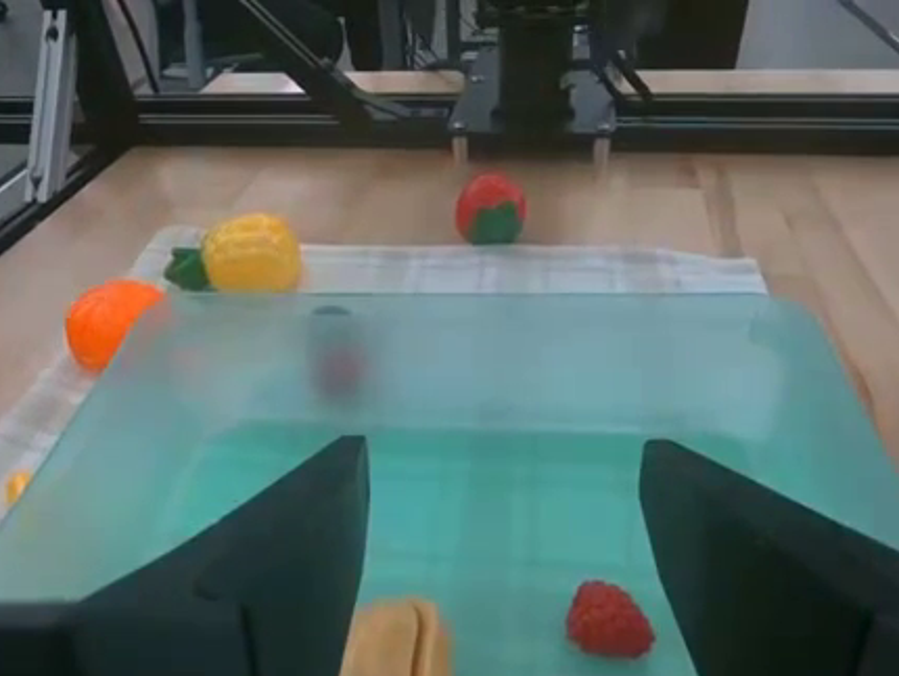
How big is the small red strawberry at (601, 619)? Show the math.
Physical size ≈ 2.7 cm
Edge pixels: (569, 608), (652, 636)
Size in the image = √((652 - 569)² + (636 - 608)²) = 88 px
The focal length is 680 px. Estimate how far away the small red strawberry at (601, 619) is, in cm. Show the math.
Distance = focal length × physical size / size in the image = 680 × 2.7 / 88 = 20.9 cm
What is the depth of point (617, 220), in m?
0.446
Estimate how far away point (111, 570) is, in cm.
24.5
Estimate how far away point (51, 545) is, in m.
0.211
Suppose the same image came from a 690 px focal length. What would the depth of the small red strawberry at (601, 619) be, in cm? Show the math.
Distance = focal length × physical size / size in the image = 690 × 2.7 / 88 = 21.2 cm
